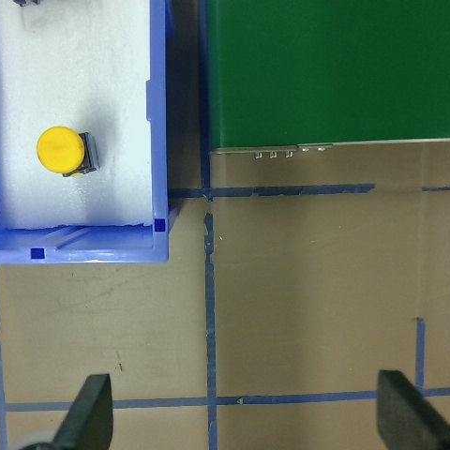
2.8 cm wide hole, the yellow button located at (61, 152) pass or not Answer: no
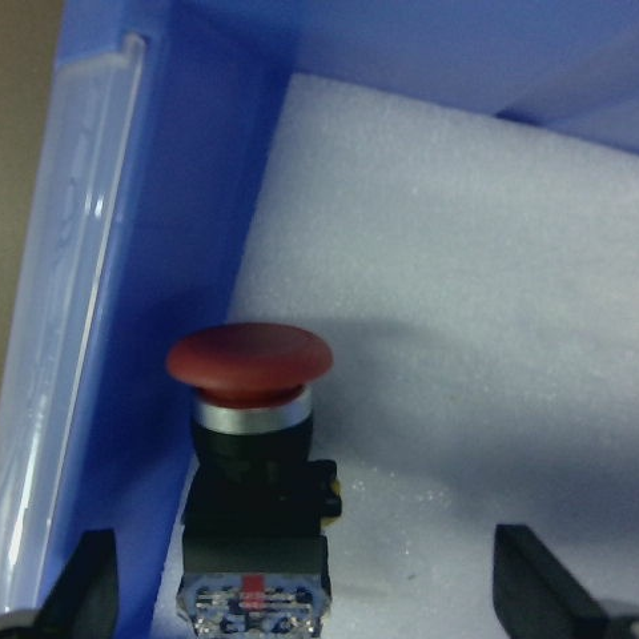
9 cm wide hole, the red-capped button located at (256, 365) pass or not Answer: yes
